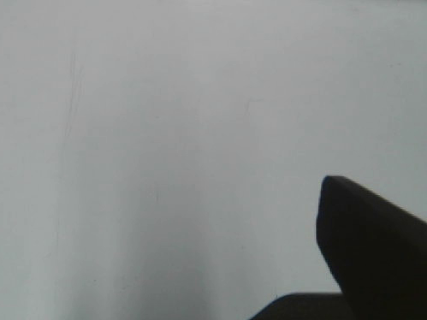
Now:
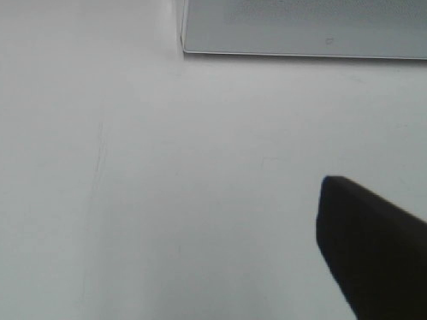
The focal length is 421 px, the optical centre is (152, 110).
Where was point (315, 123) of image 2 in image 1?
[307, 60]
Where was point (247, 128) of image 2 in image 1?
[234, 65]
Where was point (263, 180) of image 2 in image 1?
[248, 123]
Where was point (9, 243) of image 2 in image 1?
out of view
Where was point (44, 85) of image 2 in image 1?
[6, 8]
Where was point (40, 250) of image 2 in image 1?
[10, 199]
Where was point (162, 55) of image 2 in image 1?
out of view
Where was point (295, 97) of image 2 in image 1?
[288, 29]
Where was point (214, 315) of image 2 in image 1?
[192, 265]
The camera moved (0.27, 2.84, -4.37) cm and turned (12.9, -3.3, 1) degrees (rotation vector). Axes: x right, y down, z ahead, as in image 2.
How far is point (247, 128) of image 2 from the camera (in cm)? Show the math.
Match in image 1: (234, 65)
Lens distortion: small
Without the rotation = (234, 65) rotated by (-12.9, 3.3, -1) degrees = (260, 159)
Shift in y = 159 − 128 = 31 px
Pixels from centre = 159 − 110 = 49 px
Depth = (focal length × move down − pixels from centre × move ahead) ÷ shift = (421 × 2.84 − 49 × (-4.37)) ÷ 31 = (1195.64 − (-214.13)) ÷ 31 = 1409.77 ÷ 31 = 45.5 cm
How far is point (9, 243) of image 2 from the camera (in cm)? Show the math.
Match in image 1: out of view, so can't triangulate
Estimated depth ≈ 37.3 cm
